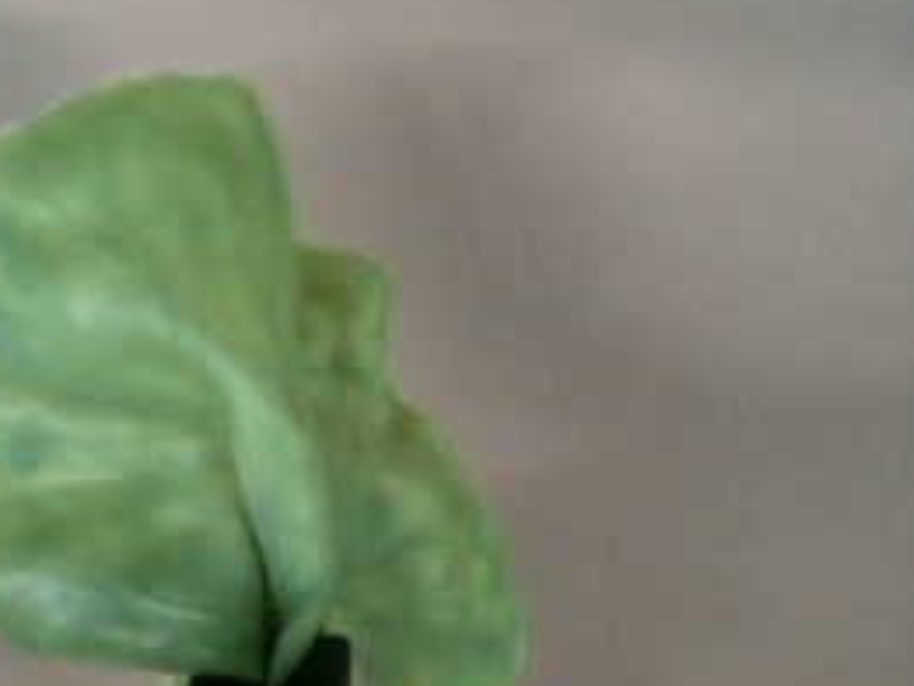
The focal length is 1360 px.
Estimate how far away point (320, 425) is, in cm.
15.3
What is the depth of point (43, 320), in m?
0.149
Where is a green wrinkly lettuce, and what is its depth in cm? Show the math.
Pixel: (180, 470)
Edges: (37, 117), (274, 682)
Apparent size = √((274 - 37)² + (682 - 117)²) = 613 px
Actual size ≈ 6.7 cm
Distance = focal length · actual size / apparent size = 1360 · 6.7 / 613 = 14.9 cm
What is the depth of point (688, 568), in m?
0.257
